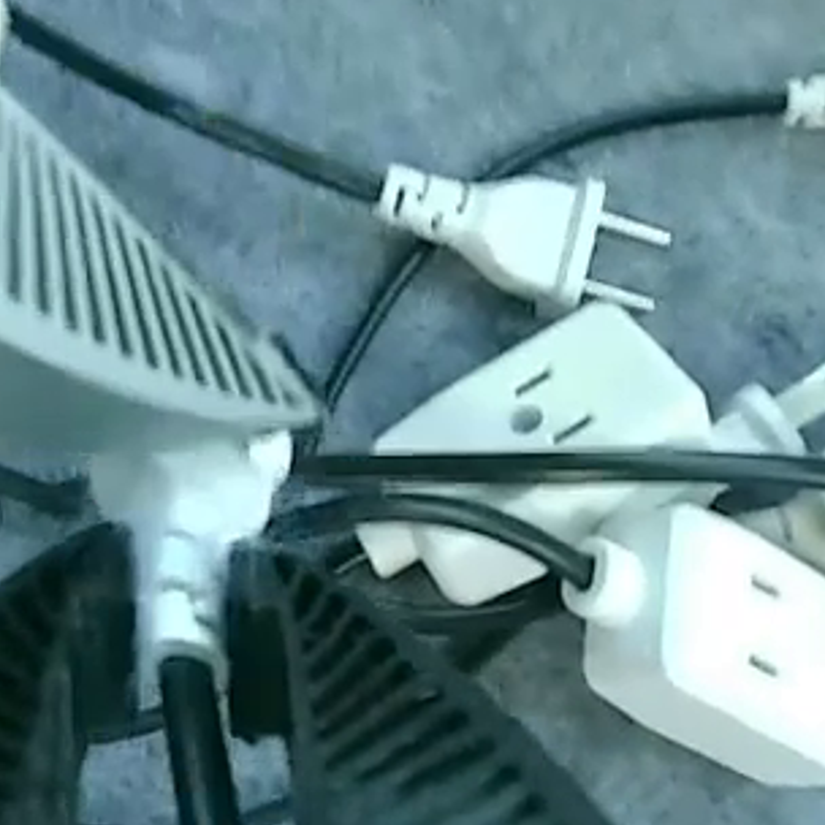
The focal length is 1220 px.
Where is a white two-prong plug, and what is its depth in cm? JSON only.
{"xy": [525, 232], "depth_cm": 21.4}
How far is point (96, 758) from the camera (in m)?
0.199
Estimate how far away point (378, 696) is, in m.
0.101
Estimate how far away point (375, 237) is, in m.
0.225
